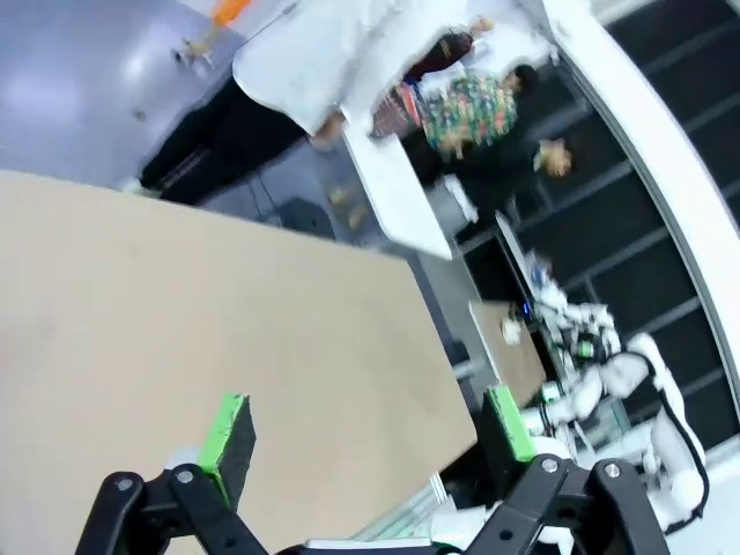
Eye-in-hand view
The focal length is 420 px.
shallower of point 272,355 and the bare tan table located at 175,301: The bare tan table located at 175,301
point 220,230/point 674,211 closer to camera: Point 220,230
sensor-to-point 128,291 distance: 0.5 m
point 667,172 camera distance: 3.1 m
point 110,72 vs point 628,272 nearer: Point 110,72
